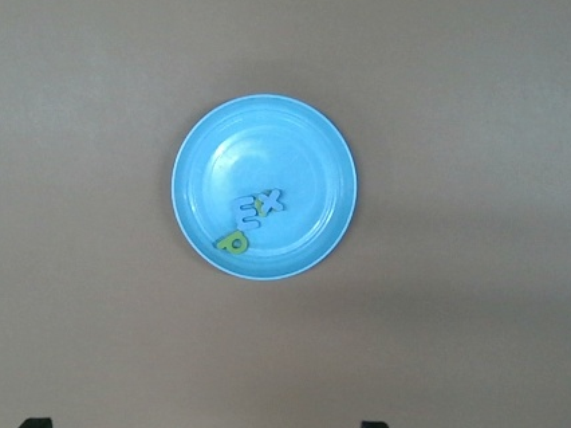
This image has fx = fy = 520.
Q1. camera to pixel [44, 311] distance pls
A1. 23.1 inches, roughly.

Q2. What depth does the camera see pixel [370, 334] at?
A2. Close to 24.3 inches.

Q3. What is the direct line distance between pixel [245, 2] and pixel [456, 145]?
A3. It comes to 10.9 inches.

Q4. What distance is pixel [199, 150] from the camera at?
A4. Roughly 22.4 inches.

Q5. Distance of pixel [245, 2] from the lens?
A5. That's 22.4 inches.

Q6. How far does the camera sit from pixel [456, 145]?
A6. 23.7 inches or so.

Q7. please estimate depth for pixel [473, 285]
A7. Estimated at 24.4 inches.

